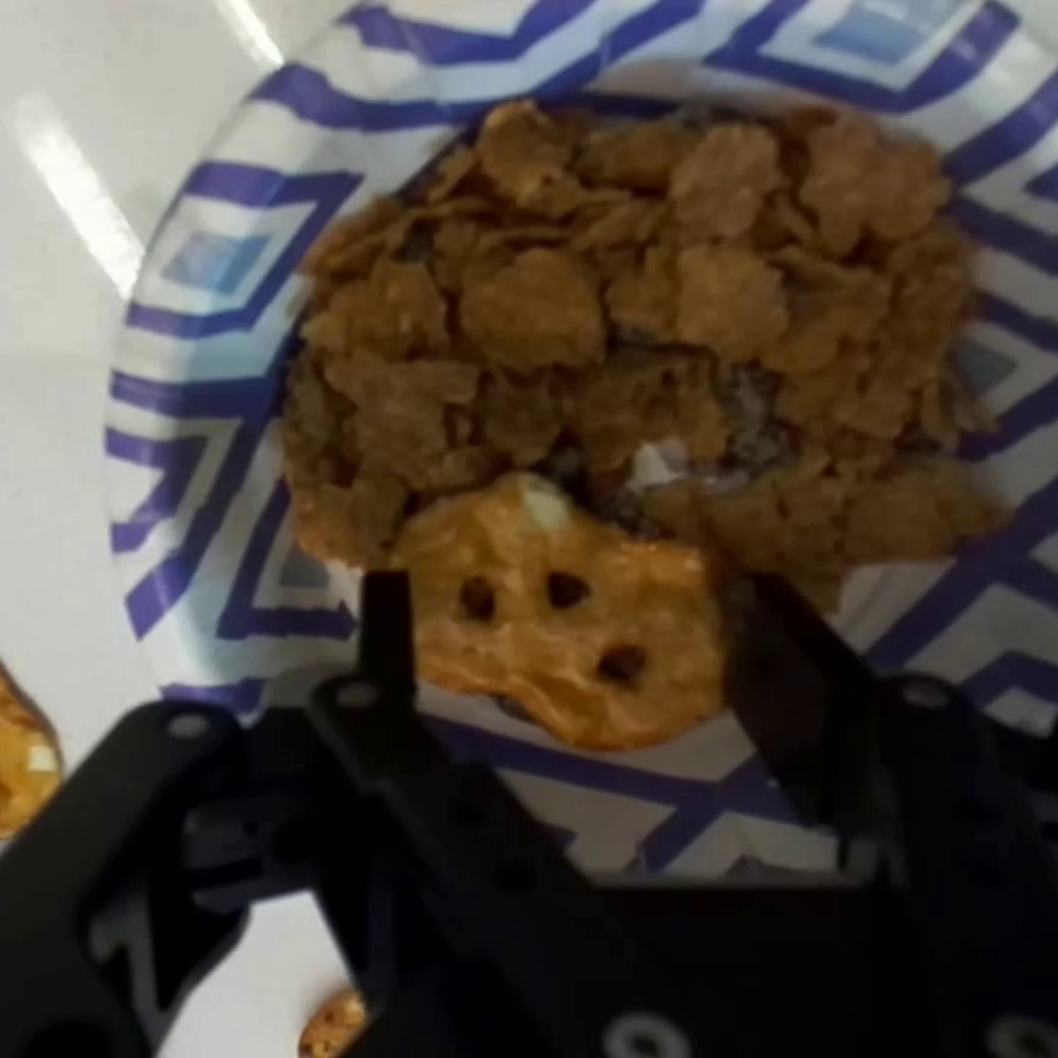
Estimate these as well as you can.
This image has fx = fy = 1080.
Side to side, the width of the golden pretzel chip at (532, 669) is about 3.4 cm.
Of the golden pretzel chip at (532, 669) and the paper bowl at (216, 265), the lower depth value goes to the paper bowl.
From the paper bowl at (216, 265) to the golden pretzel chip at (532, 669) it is 7.8 cm.
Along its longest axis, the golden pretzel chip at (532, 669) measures 5.4 cm.
